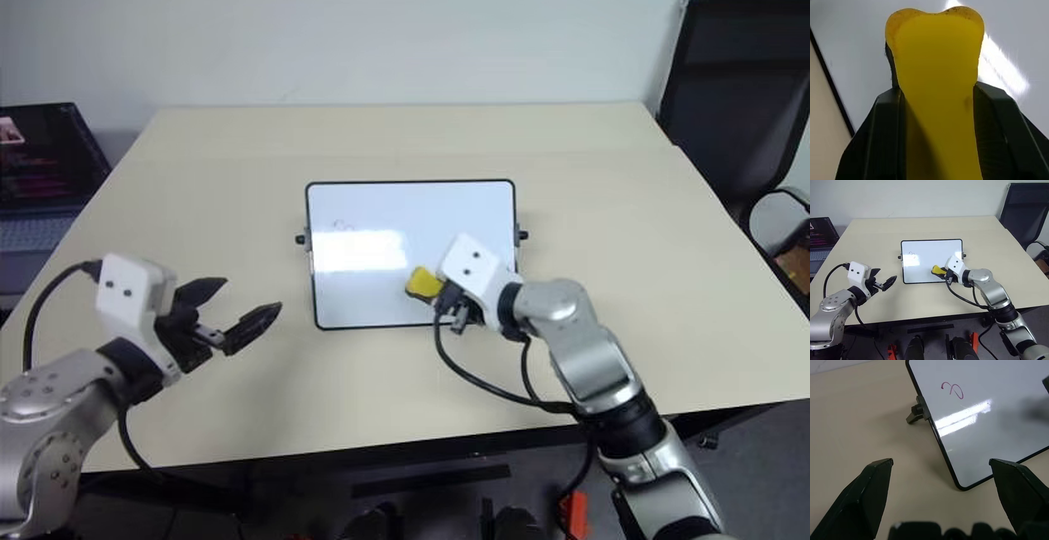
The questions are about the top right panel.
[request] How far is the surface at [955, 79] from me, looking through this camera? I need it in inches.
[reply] 3.9 inches
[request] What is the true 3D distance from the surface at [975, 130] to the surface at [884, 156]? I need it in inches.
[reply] 1.6 inches
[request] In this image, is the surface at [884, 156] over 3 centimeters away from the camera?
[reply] yes
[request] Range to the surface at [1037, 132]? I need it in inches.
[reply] 2.9 inches
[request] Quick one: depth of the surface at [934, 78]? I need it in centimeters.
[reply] 9.7 centimeters
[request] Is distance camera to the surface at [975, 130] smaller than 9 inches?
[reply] yes
